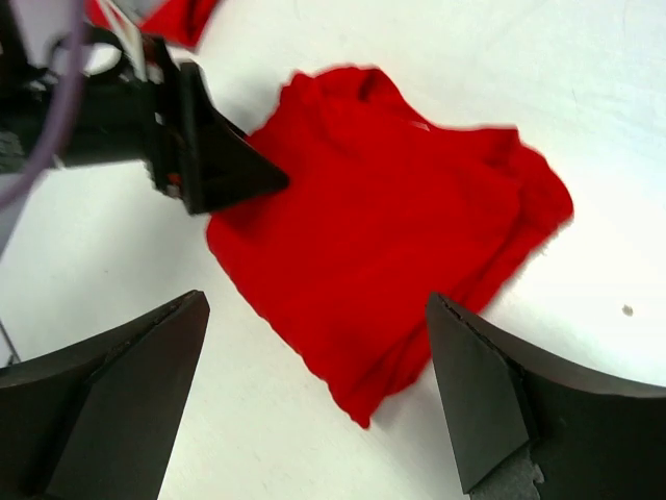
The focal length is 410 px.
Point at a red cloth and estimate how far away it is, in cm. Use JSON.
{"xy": [401, 208], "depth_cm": 30.1}
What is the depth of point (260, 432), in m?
0.363
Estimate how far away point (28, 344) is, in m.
0.581
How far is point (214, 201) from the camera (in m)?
0.303
